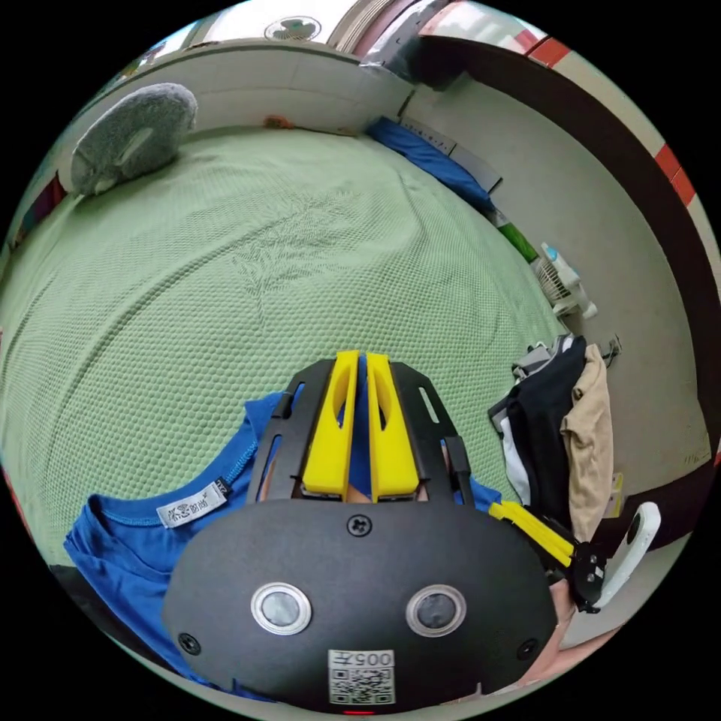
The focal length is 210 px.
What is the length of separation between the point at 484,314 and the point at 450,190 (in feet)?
2.908

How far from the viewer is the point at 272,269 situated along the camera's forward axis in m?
0.269

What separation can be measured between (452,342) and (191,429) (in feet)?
1.213

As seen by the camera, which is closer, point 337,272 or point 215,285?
point 215,285

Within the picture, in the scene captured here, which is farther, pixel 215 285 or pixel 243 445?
pixel 215 285

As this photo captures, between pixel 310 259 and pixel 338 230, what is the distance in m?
0.111

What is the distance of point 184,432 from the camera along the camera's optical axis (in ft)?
0.518

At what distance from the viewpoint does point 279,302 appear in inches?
9.76

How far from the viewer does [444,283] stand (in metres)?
0.382

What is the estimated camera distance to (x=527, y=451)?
0.250 meters

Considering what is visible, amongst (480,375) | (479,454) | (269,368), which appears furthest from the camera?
(480,375)

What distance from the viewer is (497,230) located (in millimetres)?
792

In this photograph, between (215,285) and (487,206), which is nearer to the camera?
(215,285)

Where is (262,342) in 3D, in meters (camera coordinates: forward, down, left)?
(0.220, -0.028, 0.113)

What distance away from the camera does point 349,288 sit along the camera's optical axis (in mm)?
286

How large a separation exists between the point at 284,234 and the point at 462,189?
1.025m

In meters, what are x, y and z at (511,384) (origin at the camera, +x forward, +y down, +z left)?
(0.345, 0.032, -0.285)

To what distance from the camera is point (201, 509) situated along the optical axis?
13.5 centimetres

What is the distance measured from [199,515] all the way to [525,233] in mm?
1602

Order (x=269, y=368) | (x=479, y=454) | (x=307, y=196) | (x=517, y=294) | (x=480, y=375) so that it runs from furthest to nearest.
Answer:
(x=517, y=294)
(x=307, y=196)
(x=480, y=375)
(x=479, y=454)
(x=269, y=368)

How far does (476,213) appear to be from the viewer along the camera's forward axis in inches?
30.28

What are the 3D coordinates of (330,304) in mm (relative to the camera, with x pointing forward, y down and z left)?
(265, -82, 42)

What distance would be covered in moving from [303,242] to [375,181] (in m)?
0.449
